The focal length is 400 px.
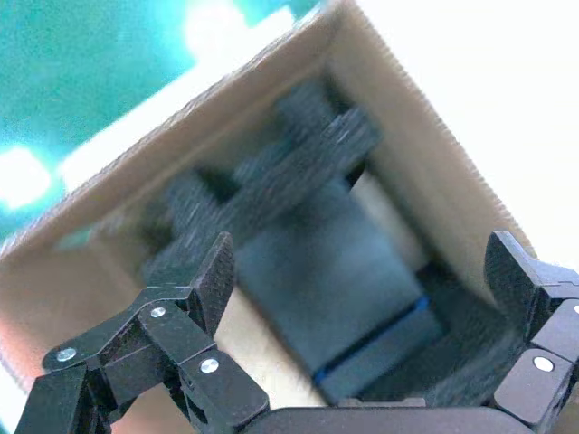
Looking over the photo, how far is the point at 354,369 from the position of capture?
0.419 meters

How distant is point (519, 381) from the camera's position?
0.074 m

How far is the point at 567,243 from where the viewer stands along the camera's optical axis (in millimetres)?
403

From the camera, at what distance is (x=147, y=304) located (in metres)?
0.114

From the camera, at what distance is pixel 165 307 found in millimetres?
112

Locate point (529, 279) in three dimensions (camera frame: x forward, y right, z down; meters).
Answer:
(0.113, 0.073, 0.019)

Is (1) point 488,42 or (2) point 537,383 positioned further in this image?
(1) point 488,42

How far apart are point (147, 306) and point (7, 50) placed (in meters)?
0.407

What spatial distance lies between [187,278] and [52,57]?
1.230 feet

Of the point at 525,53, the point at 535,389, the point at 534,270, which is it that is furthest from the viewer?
the point at 525,53

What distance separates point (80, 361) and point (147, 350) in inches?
0.58

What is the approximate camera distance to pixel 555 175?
15.57 inches

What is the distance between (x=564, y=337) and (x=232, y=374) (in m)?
0.077

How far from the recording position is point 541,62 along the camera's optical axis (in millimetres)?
379

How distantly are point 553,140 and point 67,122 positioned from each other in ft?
1.627

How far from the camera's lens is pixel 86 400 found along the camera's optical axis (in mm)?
87

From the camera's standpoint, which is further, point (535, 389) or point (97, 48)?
point (97, 48)

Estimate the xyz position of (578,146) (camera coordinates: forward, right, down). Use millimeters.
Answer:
(393, 311, -76)

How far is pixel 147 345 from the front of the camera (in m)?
0.102

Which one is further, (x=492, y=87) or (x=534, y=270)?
(x=492, y=87)

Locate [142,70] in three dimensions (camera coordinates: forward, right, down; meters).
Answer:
(0.400, -0.142, -0.143)

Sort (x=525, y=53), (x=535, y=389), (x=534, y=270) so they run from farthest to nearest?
(x=525, y=53) → (x=534, y=270) → (x=535, y=389)
